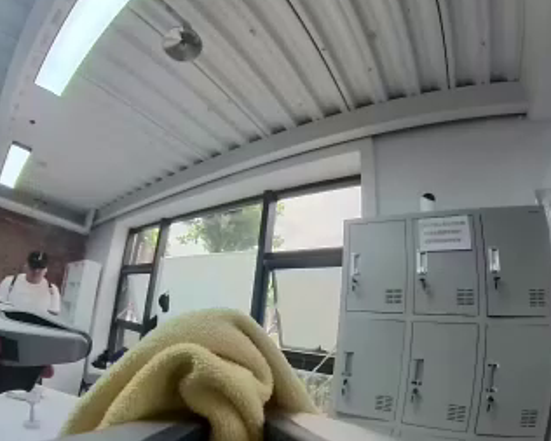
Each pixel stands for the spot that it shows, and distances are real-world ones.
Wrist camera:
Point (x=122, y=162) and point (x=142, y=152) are 0.39 m apart.
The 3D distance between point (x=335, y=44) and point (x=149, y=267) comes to 3.28 m.
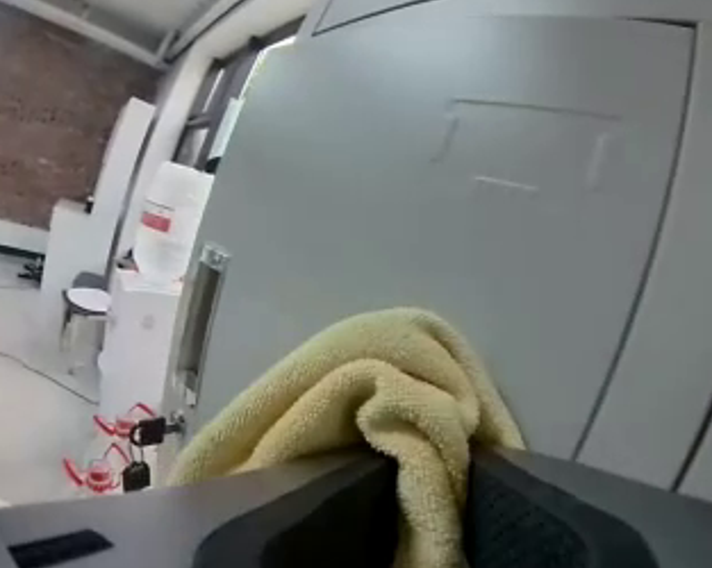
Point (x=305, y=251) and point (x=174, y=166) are 1.53 m apart.
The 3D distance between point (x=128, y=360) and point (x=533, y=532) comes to 1.75 m.
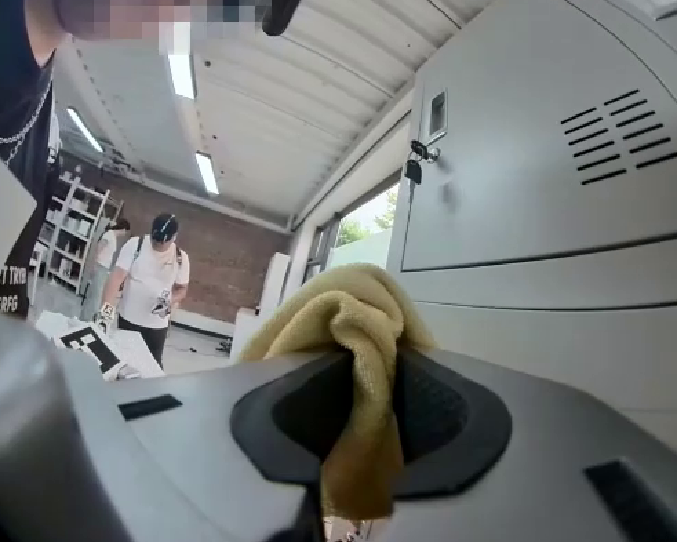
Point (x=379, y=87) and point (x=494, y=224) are 1.78 m apart.
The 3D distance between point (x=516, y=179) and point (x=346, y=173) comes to 2.34 m.
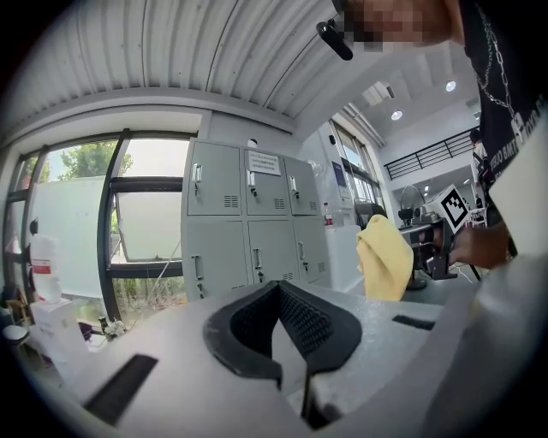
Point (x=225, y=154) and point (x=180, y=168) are 0.97 m apart.
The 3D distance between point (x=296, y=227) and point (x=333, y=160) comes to 1.99 m.
